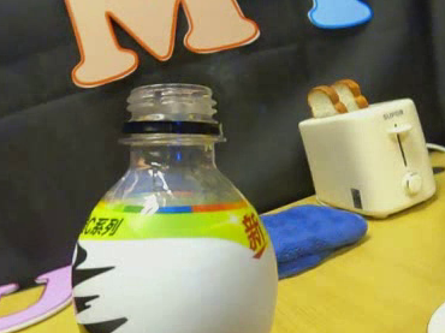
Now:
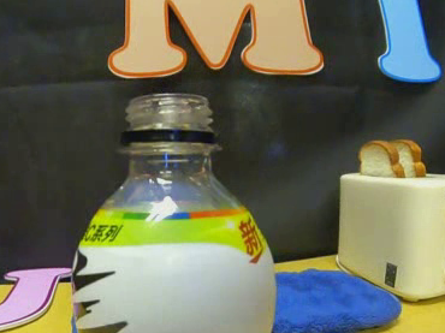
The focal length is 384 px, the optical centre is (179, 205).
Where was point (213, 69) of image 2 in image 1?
[162, 60]
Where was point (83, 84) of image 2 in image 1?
[57, 101]
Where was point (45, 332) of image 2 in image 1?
hidden
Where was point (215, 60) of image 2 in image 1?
[163, 52]
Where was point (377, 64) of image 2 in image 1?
[308, 19]
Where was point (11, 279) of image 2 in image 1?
[41, 281]
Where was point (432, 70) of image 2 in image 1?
[362, 12]
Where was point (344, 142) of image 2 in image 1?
[296, 94]
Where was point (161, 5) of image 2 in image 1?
[103, 17]
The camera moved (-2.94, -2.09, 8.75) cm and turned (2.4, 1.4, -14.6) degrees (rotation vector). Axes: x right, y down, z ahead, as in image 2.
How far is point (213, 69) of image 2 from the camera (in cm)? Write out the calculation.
Same point in image 1: (162, 60)
Lens distortion: too large to triangulate
Estimated depth ≈ 59.3 cm
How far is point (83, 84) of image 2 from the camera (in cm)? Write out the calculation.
Same point in image 1: (57, 101)
Lens distortion: too large to triangulate
Estimated depth ≈ 57.9 cm
